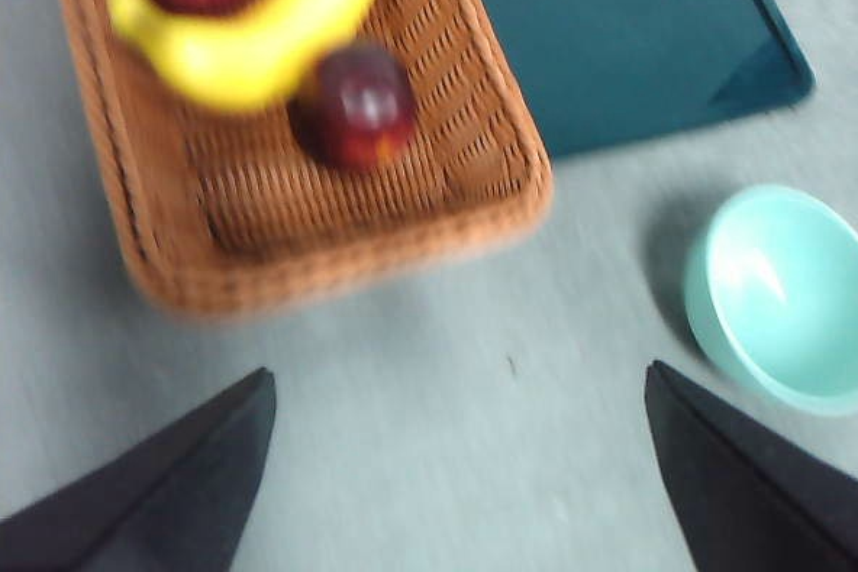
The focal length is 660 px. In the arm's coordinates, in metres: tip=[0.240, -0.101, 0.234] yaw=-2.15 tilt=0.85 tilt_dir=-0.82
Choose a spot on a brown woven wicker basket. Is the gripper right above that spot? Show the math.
Brown woven wicker basket: at (235, 225)
Going straight down, the gripper lands at: (350, 485)
Offset right in the picture: about -0.067 m
Offset up in the picture: about 0.119 m
Picture right, in the arm's axes = (cos(yaw), sin(yaw)) = (cos(-2.15), sin(-2.15)) = (-0.547, -0.837)
Picture up, in the arm's axes = (-sin(yaw), cos(yaw)) = (0.837, -0.547)
Move = offset right * picture right + offset up * picture up = -0.067 * (-0.547, -0.837) + 0.119 * (0.837, -0.547) = (0.136, -0.009) m
Goal = tip + move = (0.240, -0.101) + (0.136, -0.009) = (0.376, -0.110) m
Length of the move = sqrt(0.136^2 + (-0.009)^2) = 0.136 m
Lined up (within 0.02 m)? 0.136 >= 0.02, so no
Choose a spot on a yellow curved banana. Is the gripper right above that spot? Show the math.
Yellow curved banana: at (235, 64)
Going straight down, the gripper lands at: (350, 485)
Offset right in the picture: about -0.072 m
Offset up in the picture: about 0.175 m
Picture right, in the arm's axes = (cos(yaw), sin(yaw)) = (cos(-2.15), sin(-2.15)) = (-0.547, -0.837)
Picture up, in the arm's axes = (-sin(yaw), cos(yaw)) = (0.837, -0.547)
Move = offset right * picture right + offset up * picture up = -0.072 * (-0.547, -0.837) + 0.175 * (0.837, -0.547) = (0.186, -0.035) m
Goal = tip + move = (0.240, -0.101) + (0.186, -0.035) = (0.426, -0.136) m
Length of the move = sqrt(0.186^2 + (-0.035)^2) = 0.189 m
Lined up (within 0.02 m)? 0.189 >= 0.02, so no
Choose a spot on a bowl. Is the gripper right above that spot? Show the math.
Bowl: at (789, 303)
Going straight down, the gripper lands at: (350, 485)
Offset right in the picture: about 0.272 m
Offset up in the picture: about 0.112 m
Picture right, in the arm's axes = (cos(yaw), sin(yaw)) = (cos(-2.15), sin(-2.15)) = (-0.547, -0.837)
Picture up, in the arm's axes = (-sin(yaw), cos(yaw)) = (0.837, -0.547)
Move = offset right * picture right + offset up * picture up = 0.272 * (-0.547, -0.837) + 0.112 * (0.837, -0.547) = (-0.055, -0.289) m
Goal = tip + move = (0.240, -0.101) + (-0.055, -0.289) = (0.185, -0.390) m
Length of the move = sqrt((-0.055)^2 + (-0.289)^2) = 0.294 m
Lined up (within 0.02 m)? 0.294 >= 0.02, so no
